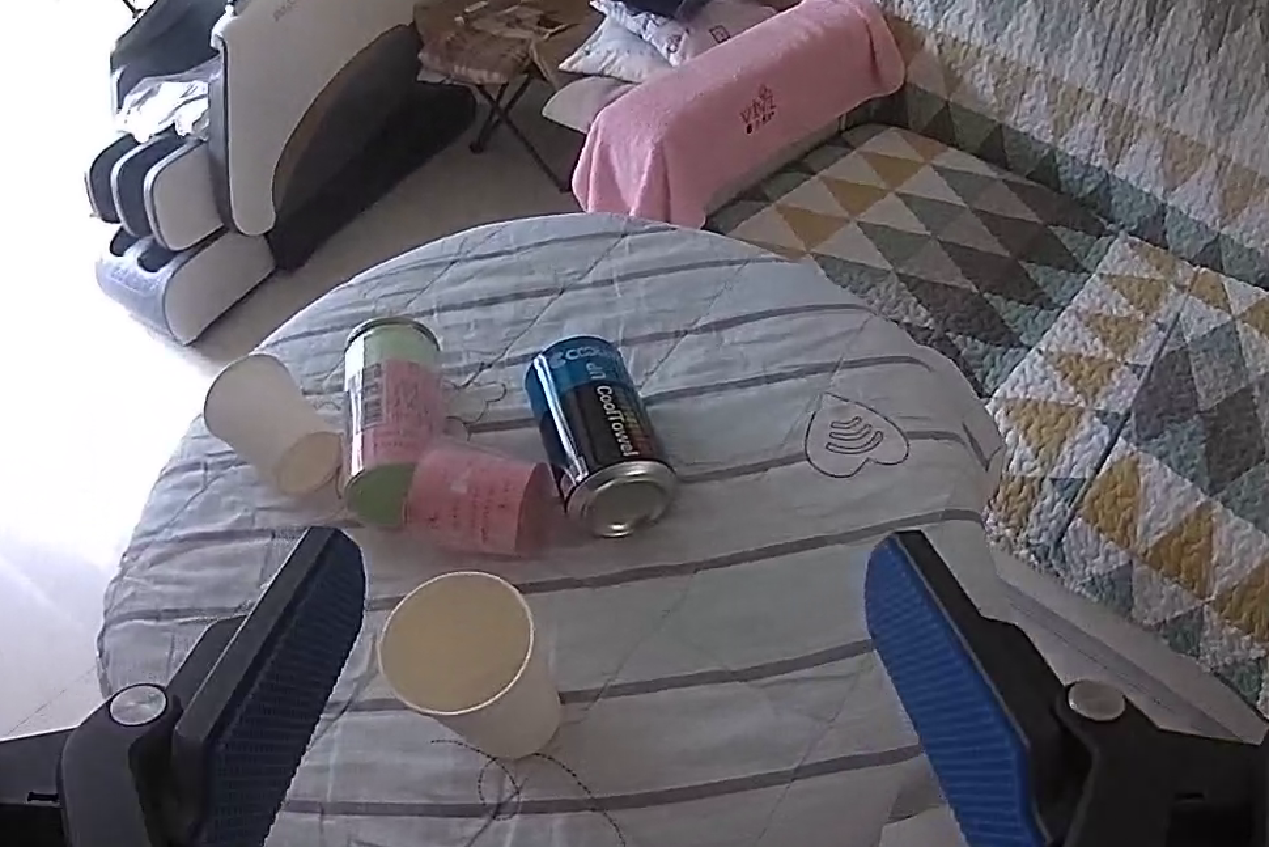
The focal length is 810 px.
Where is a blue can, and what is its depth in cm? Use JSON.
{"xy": [601, 440], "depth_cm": 42.9}
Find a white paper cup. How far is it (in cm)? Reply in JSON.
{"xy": [472, 659], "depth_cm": 35.0}
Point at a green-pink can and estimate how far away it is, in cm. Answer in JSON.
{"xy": [387, 420], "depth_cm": 46.1}
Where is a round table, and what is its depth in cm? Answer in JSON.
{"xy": [758, 617], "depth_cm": 39.9}
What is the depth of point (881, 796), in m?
0.328
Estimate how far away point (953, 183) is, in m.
1.199
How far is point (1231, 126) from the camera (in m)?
0.888
